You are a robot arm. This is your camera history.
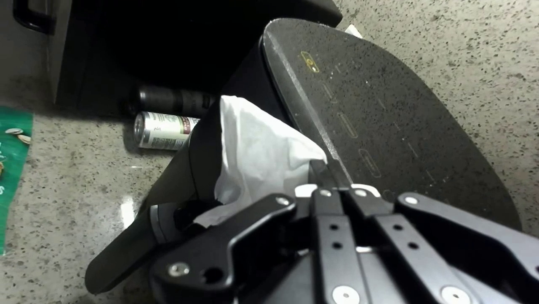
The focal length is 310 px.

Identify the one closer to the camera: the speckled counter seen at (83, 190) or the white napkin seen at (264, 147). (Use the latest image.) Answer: white napkin
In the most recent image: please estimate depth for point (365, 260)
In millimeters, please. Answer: 91
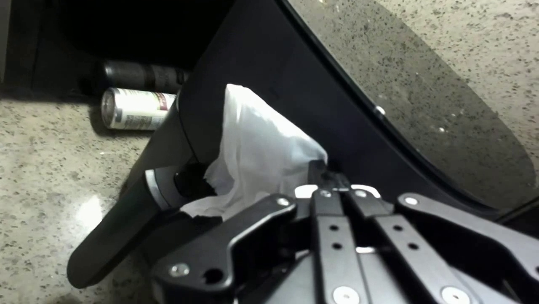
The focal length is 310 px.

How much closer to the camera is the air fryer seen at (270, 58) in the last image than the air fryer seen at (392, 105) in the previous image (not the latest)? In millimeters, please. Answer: 93
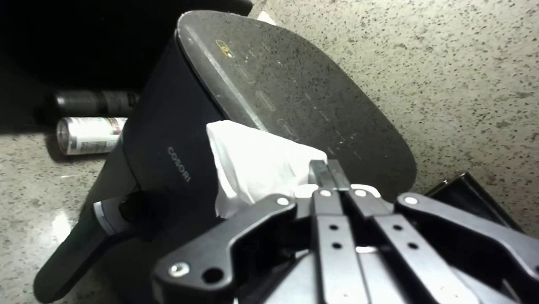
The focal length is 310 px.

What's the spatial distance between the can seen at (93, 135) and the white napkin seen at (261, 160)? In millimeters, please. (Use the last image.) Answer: 365
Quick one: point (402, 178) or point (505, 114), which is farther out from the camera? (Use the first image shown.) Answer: point (505, 114)
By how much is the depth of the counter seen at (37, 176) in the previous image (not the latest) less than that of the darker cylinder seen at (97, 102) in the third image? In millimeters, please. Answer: 156
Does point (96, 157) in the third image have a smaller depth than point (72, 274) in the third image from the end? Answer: No.
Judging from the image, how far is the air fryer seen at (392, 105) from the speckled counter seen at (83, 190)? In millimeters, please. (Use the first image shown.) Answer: 369
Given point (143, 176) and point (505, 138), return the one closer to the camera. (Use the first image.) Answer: point (505, 138)
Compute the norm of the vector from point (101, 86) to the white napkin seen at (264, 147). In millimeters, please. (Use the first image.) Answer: 335
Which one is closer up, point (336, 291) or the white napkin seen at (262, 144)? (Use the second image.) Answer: point (336, 291)
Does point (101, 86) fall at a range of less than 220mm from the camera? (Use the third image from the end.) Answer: No.
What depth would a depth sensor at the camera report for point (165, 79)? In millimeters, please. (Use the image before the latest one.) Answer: 464
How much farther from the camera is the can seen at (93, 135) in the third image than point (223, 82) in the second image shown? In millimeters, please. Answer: 207
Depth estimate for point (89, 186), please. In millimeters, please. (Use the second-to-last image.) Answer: 347
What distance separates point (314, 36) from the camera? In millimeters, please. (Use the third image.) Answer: 492
